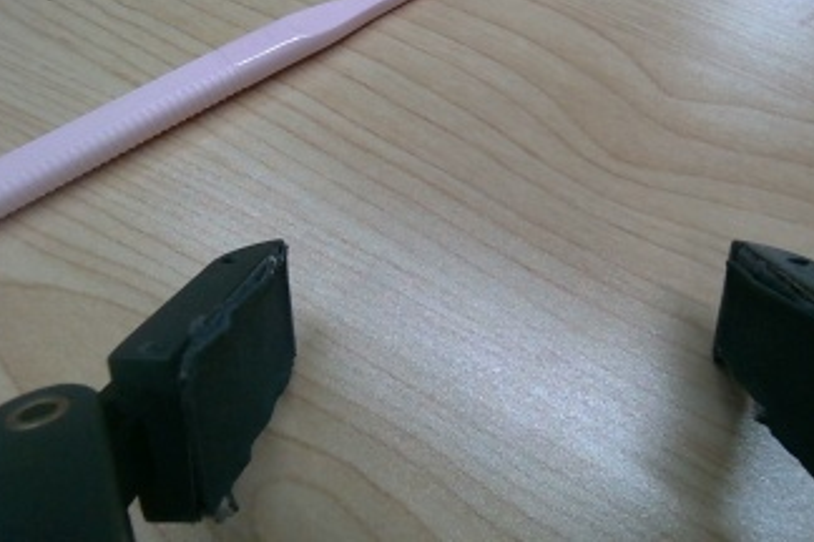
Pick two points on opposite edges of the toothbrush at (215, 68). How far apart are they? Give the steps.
Physical span ≈ 1.1 cm
Edge pixels: (208, 53), (228, 93)
Span in pixels = sqrt((228 - 208)^2 + (93 - 53)^2) = 45 px
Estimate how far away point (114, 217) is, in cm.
11.8
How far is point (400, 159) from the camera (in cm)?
12.5
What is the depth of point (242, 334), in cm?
7.1
